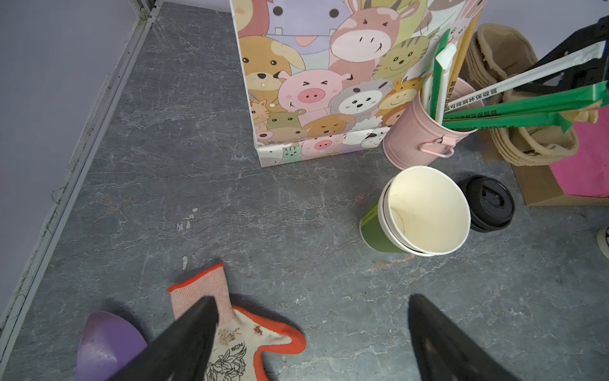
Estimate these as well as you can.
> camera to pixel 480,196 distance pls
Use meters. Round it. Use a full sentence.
Relative to the camera, pixel 480,196 sits at a depth of 0.33 meters.
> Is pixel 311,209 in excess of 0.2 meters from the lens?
yep
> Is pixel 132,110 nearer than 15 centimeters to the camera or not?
nope
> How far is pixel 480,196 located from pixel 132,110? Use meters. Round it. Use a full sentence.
In the real scene, pixel 480,196 and pixel 132,110 are separated by 0.58 meters, point to point.
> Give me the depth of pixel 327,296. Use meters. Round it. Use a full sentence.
The camera is separated from pixel 327,296 by 0.30 meters.
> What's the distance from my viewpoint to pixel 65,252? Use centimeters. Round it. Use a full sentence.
Relative to the camera, pixel 65,252 sits at a depth of 28 centimeters.
